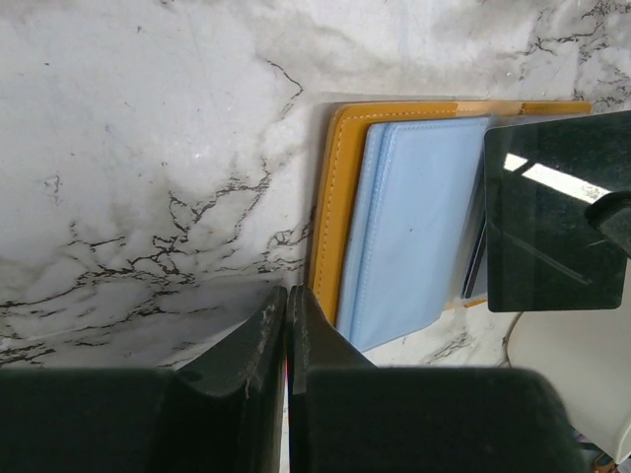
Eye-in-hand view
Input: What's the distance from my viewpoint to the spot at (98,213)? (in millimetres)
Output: Approx. 105 millimetres.
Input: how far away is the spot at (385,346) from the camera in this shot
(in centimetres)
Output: Approx. 21 centimetres.
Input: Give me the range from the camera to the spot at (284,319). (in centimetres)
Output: Approx. 12 centimetres.
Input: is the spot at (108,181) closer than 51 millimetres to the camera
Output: No.
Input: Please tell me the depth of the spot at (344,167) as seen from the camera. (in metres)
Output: Approx. 0.13 metres.
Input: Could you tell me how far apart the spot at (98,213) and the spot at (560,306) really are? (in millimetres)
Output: Approx. 188 millimetres.
